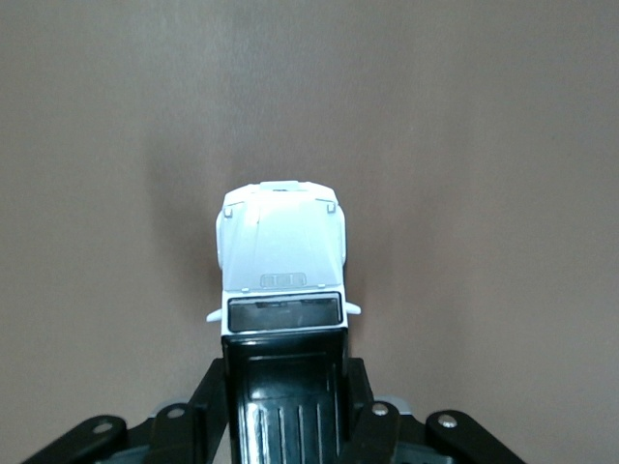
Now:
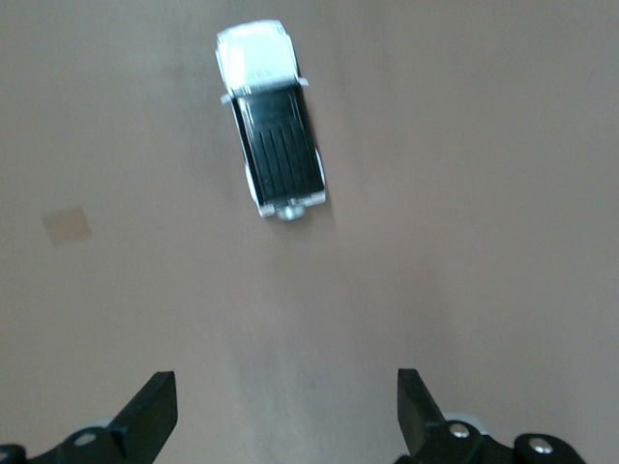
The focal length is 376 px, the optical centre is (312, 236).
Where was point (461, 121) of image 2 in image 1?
[571, 174]
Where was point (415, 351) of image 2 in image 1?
out of view
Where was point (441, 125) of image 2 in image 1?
[538, 174]
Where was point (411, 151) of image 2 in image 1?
[484, 207]
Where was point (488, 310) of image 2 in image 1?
out of view
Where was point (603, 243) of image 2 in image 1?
out of view
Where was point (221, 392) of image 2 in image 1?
out of view
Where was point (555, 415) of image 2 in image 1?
out of view
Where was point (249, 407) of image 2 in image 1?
out of view
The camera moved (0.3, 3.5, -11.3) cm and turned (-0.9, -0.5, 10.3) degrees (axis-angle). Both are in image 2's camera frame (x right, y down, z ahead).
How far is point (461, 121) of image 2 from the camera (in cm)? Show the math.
Same point in image 1: (571, 174)
Lens distortion: small
With the camera's turn undone = (571, 174) rotated by (0.9, 0.5, -10.3) degrees = (561, 121)
Parallax in x = 561 - 461 = 100 px
Pixels from centre = 561 - 312 = 249 px
Depth = (focal length · move right - pixels from centre · move ahead) / parallax = (376 · 0.3 - 249 · (-11.3)) / 100 = (112.8 - (-2813.7)) / 100 = 2926.5 / 100 = 29.3 cm
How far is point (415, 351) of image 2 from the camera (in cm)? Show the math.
Same point in image 1: out of view, so can't triangulate
Depth ≈ 31.1 cm
